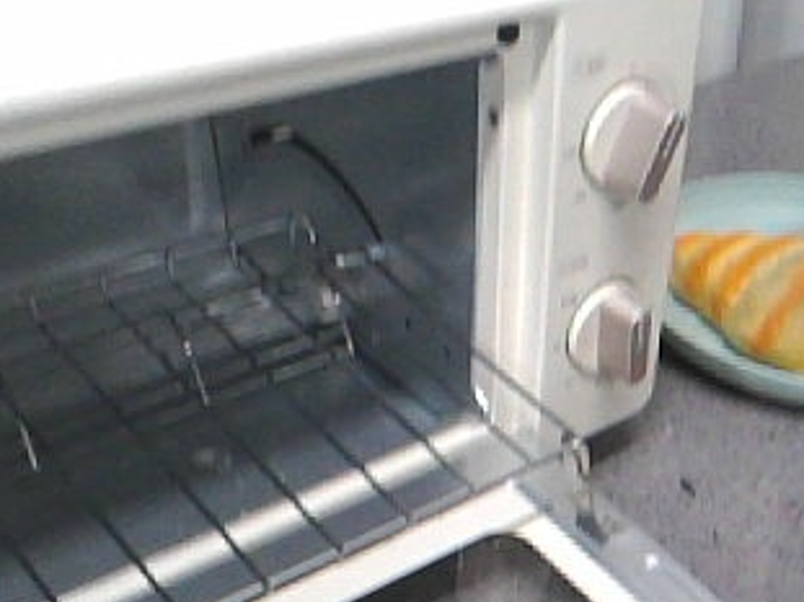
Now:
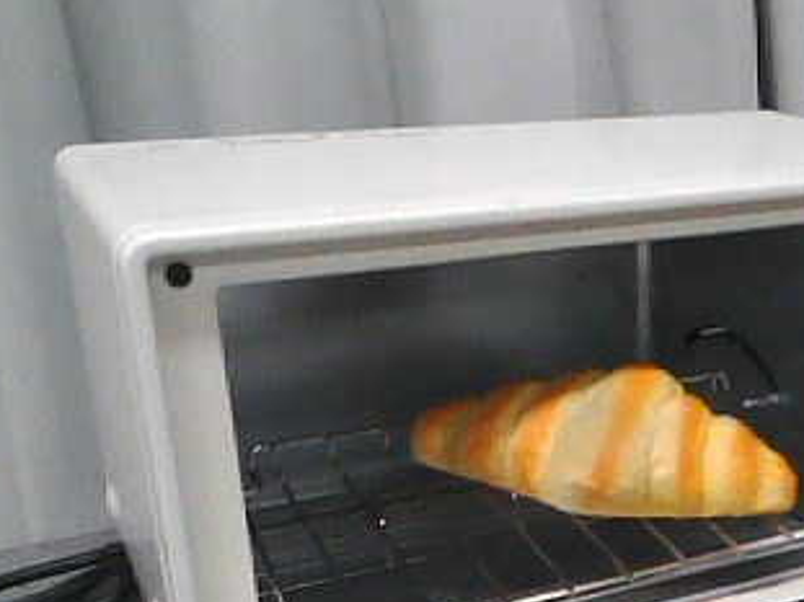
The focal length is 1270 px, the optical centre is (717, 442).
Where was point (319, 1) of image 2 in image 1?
out of view
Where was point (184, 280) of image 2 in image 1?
out of view
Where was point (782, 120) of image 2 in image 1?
out of view
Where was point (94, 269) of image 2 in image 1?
out of view
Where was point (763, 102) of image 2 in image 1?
out of view
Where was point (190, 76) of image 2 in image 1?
out of view
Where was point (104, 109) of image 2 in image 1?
out of view
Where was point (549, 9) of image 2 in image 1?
out of view
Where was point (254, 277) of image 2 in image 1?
out of view
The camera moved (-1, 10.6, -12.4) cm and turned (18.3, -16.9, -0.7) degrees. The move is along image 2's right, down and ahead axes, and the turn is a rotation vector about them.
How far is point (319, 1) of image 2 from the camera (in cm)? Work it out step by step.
In image 1: out of view, so can't triangulate
Depth by eye ≈ 64.3 cm
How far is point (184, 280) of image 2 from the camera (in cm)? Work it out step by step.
In image 1: out of view, so can't triangulate
Depth by eye ≈ 38.1 cm
